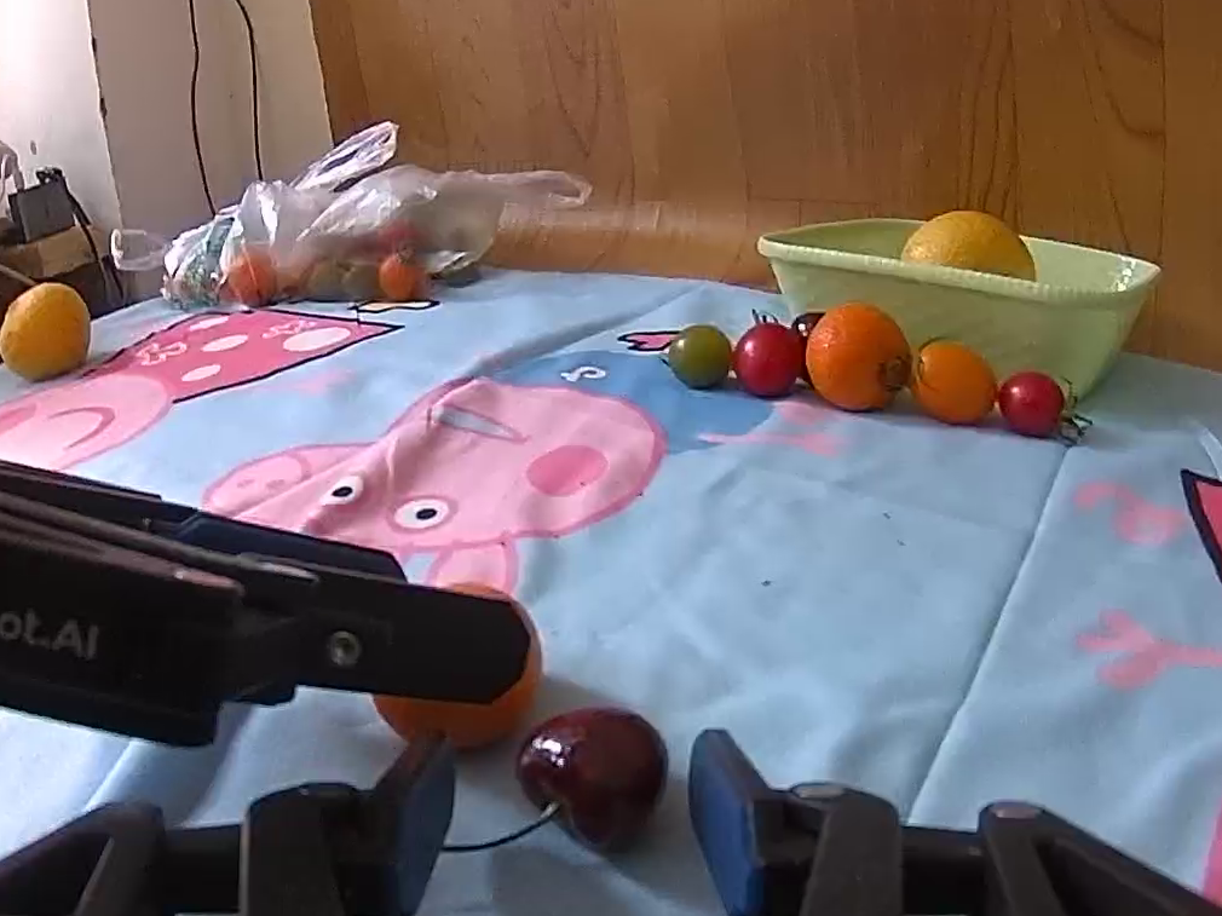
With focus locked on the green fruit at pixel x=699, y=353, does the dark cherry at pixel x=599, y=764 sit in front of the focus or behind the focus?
In front of the focus.

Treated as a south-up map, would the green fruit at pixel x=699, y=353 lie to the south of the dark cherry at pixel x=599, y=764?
Yes.

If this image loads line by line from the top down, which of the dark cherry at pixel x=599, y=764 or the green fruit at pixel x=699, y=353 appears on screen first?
The green fruit.

